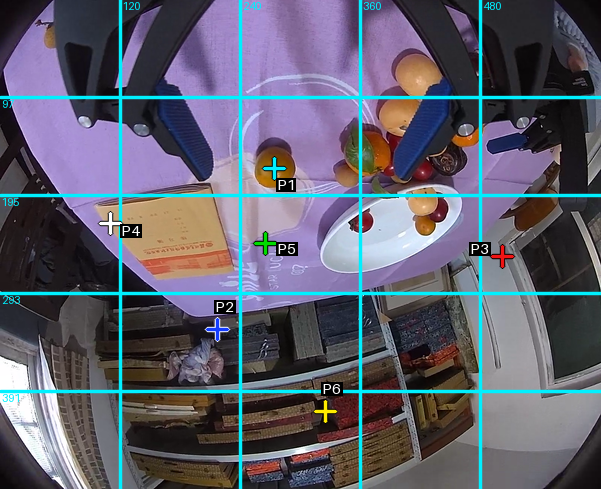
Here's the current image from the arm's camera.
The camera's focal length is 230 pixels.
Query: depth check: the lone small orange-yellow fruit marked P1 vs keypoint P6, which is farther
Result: keypoint P6
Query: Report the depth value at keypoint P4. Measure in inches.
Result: 8.4 inches
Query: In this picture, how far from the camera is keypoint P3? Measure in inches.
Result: 42.3 inches
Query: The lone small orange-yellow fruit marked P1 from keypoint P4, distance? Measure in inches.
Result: 8.7 inches
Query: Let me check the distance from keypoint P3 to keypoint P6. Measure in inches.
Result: 58.9 inches
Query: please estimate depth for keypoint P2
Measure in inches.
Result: 48.3 inches
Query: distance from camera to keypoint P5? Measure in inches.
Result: 14.0 inches
